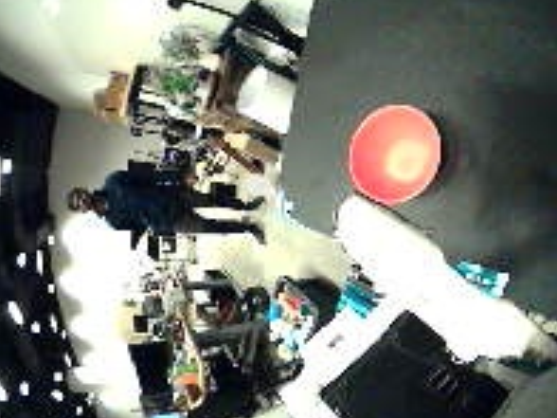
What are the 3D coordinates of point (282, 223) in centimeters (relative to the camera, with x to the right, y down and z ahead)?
(4.1, 14.1, 215.8)

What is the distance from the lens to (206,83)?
1206 mm

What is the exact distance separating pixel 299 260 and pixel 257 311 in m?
0.897

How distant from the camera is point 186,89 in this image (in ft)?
3.765

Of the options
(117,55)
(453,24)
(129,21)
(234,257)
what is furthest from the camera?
(234,257)

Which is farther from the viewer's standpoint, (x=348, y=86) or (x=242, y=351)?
(x=242, y=351)

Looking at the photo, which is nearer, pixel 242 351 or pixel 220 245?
pixel 242 351

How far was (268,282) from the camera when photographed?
89.10 inches

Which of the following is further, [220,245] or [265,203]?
[220,245]

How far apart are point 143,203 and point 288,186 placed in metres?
1.297

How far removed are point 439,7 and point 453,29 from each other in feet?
0.278

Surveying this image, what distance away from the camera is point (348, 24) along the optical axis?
517mm

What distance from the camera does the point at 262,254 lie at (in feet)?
7.792

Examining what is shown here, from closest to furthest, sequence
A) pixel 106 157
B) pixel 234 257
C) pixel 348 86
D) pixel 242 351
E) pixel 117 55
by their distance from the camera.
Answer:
1. pixel 348 86
2. pixel 117 55
3. pixel 242 351
4. pixel 234 257
5. pixel 106 157

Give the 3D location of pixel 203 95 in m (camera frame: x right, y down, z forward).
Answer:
(-0.473, -0.690, 1.217)

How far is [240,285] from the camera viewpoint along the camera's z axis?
8.959ft

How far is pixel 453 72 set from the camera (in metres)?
0.304

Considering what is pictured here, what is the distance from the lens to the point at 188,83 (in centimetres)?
112.2

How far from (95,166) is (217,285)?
4.669m

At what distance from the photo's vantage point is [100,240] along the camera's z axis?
14.754 feet

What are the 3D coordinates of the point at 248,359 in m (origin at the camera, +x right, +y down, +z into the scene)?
(-0.343, 1.723, 2.269)

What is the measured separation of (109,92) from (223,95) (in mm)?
1577

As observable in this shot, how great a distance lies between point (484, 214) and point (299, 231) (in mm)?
1687
